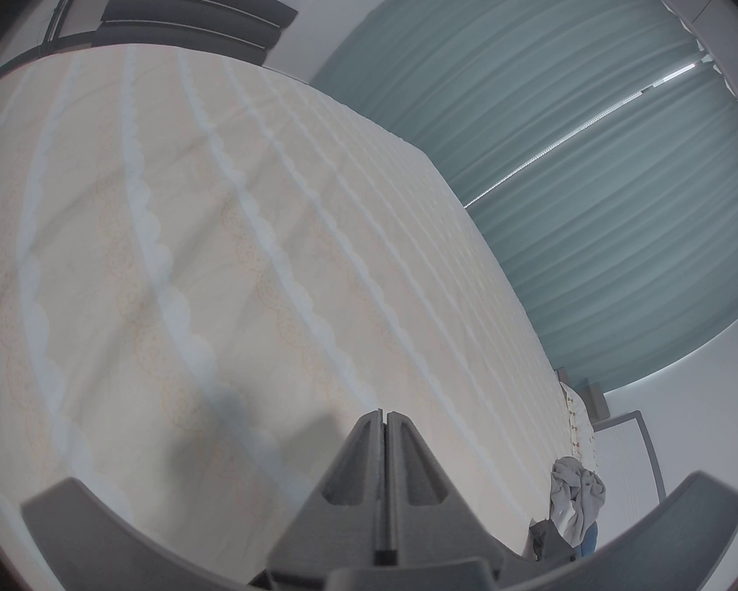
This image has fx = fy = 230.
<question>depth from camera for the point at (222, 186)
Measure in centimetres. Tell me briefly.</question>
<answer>Maybe 15.1 centimetres.</answer>
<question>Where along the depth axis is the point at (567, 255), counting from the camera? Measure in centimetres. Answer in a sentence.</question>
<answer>The point at (567, 255) sits about 90.5 centimetres away.</answer>
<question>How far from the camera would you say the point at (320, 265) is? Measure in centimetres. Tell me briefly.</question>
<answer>18.8 centimetres.</answer>
